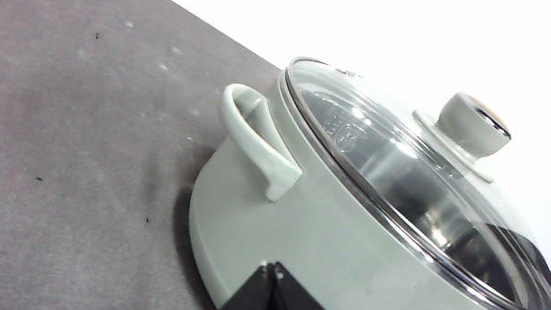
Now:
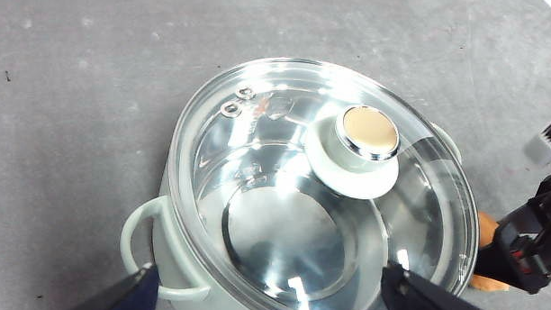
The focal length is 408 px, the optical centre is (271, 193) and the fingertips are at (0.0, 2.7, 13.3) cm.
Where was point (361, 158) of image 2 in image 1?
[486, 122]
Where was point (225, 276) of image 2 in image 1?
[333, 155]
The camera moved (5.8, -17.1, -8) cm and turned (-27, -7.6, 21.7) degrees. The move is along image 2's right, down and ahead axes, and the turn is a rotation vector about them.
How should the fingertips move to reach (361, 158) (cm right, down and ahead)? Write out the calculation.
In image 1: (486, 122)
Lens distortion: small
Without the rotation = (486, 122) rotated by (27, 7.6, -21.7) degrees = (537, -262)
Shift in y = -262 - 158 = -420 px
Pixels from centre = -262 - 193 = -455 px
Depth = (focal length * move down - pixels from centre * move ahead) / shift = (408 * (-17.1) - (-455) * (-8)) / (-420) = (-6976.8 - 3640) / (-420) = -10616.8 / (-420) = 25.3 cm
Right of the camera = (x - centre x) * depth / focal length = (361 - 271) * 25.3 / 408 = 5.6 cm
Down from the camera = (y - centre y) * depth / focal length = (158 - 193) * 25.3 / 408 = -2.2 cm
Offset = (right, down, depth) - fingertips = (5.6, -2.2, 25.3) - (0.0, 2.7, 13.3) = (5.6, -4.9, 12.0) cm
If I closed now, would that point be between the fingertips? no
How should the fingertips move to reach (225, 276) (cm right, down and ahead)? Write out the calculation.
In image 1: (333, 155)
Lens distortion: small
Without the rotation = (333, 155) rotated by (27, 7.6, -21.7) degrees = (342, -104)
Shift in y = -104 - 276 = -380 px
Pixels from centre = -104 - 193 = -297 px
Depth = (focal length * move down - pixels from centre * move ahead) / shift = (408 * (-17.1) - (-297) * (-8)) / (-380) = (-6976.8 - 2376) / (-380) = -9352.8 / (-380) = 24.6 cm
Right of the camera = (x - centre x) * depth / focal length = (225 - 271) * 24.6 / 408 = -2.8 cm
Down from the camera = (y - centre y) * depth / focal length = (276 - 193) * 24.6 / 408 = 5.0 cm
Offset = (right, down, depth) - fingertips = (-2.8, 5.0, 24.6) - (0.0, 2.7, 13.3) = (-2.8, 2.3, 11.3) cm
If I closed now, would that point be between the fingertips? no
